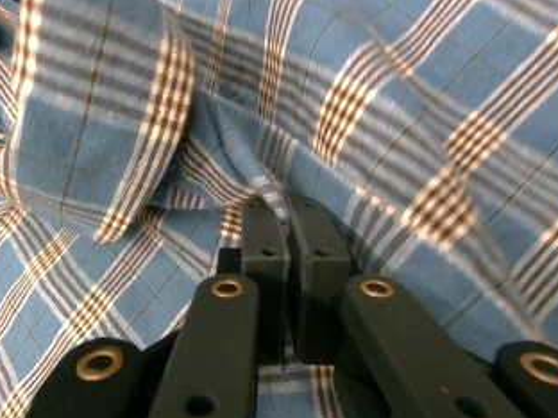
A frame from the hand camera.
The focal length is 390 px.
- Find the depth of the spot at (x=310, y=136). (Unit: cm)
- Roughly 12.1 centimeters.
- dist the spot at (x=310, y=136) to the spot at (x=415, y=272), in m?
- Roughly 0.052 meters.
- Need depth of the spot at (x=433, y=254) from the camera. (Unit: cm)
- Roughly 9.0 centimeters.
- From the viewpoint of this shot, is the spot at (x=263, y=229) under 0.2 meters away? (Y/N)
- Y.
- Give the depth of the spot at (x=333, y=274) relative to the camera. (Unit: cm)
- Roughly 8.0 centimeters.
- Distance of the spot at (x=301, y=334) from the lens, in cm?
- Roughly 8.4 centimeters.
